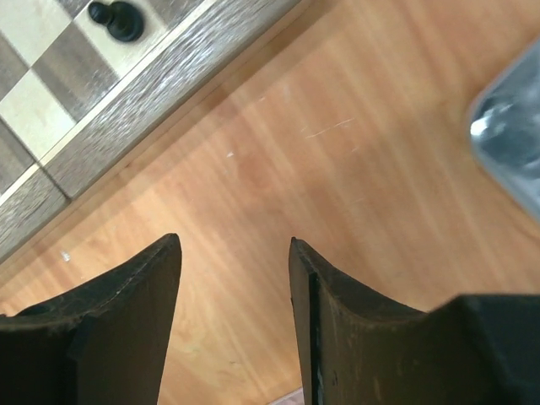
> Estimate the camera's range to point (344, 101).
16.6 cm.
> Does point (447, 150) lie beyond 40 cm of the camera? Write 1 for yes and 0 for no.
0
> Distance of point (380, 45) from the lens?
15.7 cm.
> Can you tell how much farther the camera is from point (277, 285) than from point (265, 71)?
3.2 cm.
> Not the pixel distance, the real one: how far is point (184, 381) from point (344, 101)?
19.1 cm.
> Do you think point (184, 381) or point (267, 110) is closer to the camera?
Point (267, 110).
